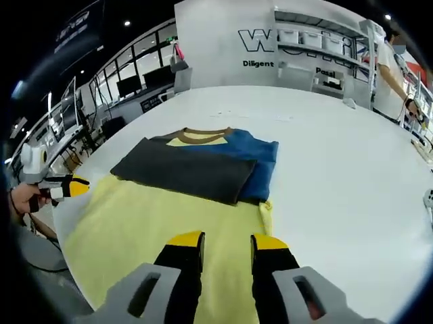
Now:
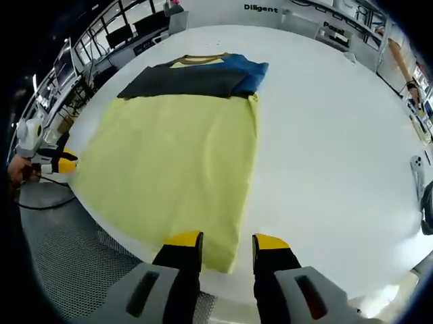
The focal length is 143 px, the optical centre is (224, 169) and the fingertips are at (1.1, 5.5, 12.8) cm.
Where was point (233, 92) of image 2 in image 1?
[240, 197]
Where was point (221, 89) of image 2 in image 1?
[226, 191]
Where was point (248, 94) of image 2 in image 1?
[259, 201]
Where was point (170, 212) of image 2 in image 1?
out of view
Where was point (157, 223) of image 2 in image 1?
out of view
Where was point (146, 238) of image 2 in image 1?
out of view
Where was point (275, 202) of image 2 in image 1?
out of view
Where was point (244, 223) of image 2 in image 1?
out of view
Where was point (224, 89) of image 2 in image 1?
[229, 192]
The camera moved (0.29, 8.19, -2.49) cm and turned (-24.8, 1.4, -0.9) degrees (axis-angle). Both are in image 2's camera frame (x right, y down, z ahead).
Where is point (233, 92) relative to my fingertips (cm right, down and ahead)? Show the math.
In image 1: (240, 197)
Lens distortion: too large to triangulate
Estimated depth ≈ 21.1 cm
Right of the camera ≈ 1.5 cm
Down from the camera ≈ -12.6 cm
From the fingertips = (right, down, depth) - fingertips = (1.5, -12.6, 21.1) - (1.1, 5.5, 12.8) = (0.4, -18.1, 8.3) cm
Would closing now pinch that exact spot? no
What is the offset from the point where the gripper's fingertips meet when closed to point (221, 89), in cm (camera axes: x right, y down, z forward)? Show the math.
In image 1: (226, 191)
Lens distortion: too large to triangulate
Estimated depth ≈ 21.8 cm
Right of the camera ≈ -0.6 cm
Down from the camera ≈ -13.7 cm
From the fingertips = (right, down, depth) - fingertips = (-0.6, -13.7, 21.8) - (1.1, 5.5, 12.8) = (-1.7, -19.2, 9.0) cm
Would closing now pinch that exact spot? no
